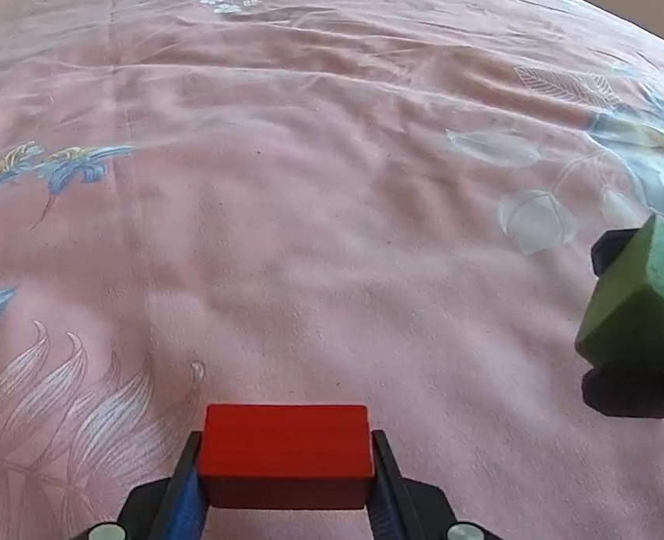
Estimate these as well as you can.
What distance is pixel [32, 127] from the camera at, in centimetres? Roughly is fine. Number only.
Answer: 34
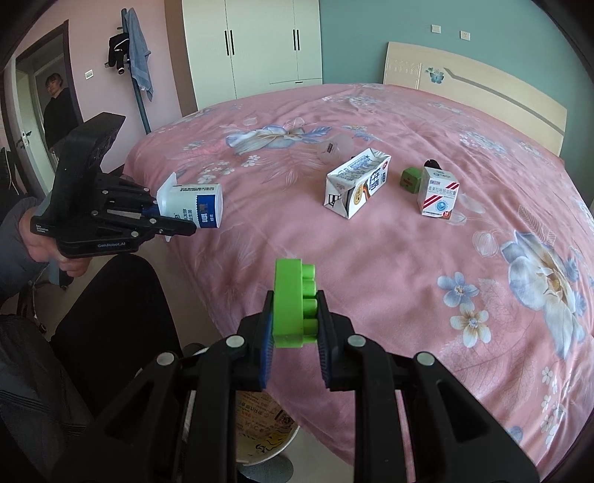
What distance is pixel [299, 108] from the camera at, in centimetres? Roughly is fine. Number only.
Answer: 70
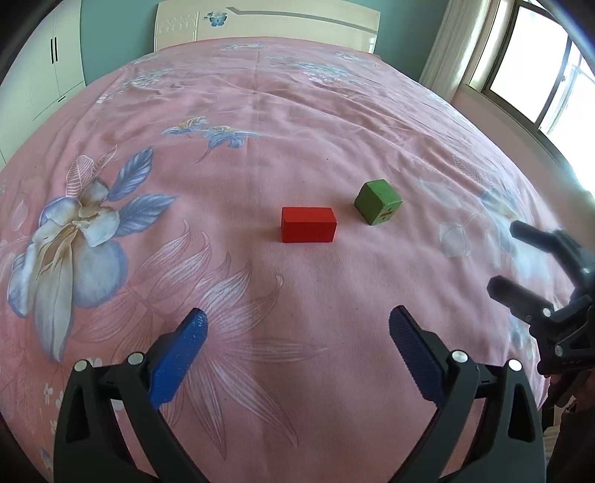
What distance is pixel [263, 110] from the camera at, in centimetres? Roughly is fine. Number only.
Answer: 30
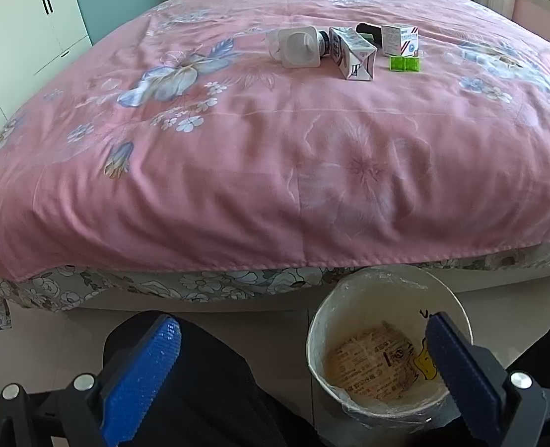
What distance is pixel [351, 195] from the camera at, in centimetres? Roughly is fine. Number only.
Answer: 30
